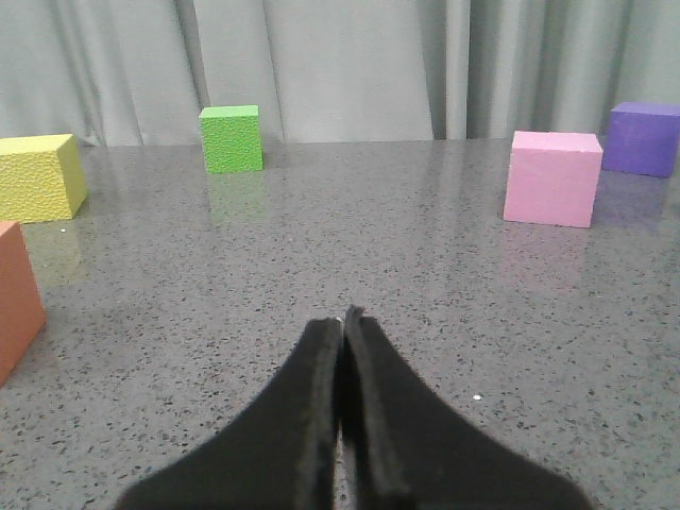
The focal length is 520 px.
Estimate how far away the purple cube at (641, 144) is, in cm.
52.0
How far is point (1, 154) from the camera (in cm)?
41.5
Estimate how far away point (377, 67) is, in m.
0.651
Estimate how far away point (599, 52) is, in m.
0.652
